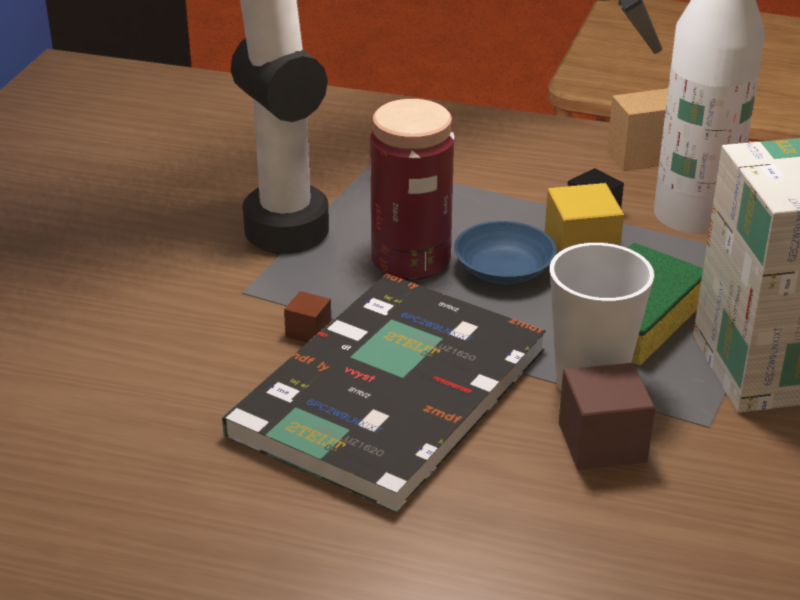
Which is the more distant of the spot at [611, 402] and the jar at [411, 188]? The jar at [411, 188]
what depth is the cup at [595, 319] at ~1042 millimetres
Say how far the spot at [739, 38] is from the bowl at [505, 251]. ~271 millimetres
